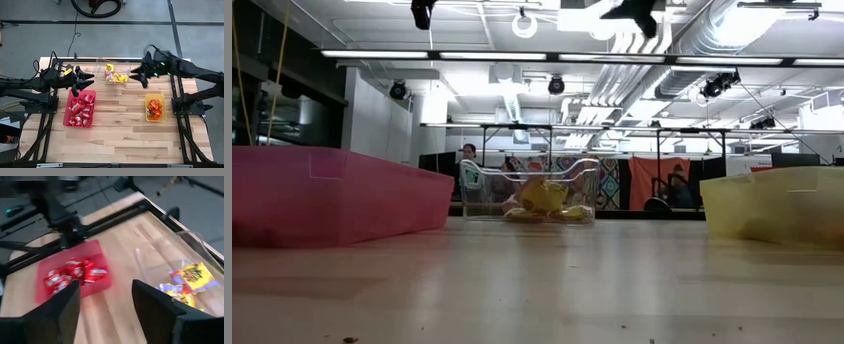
<question>how far from the red packets @ (x=75, y=273) are the gripper tips right now
Answer in a sentence.</question>
<answer>Distance is 41.7 cm.</answer>
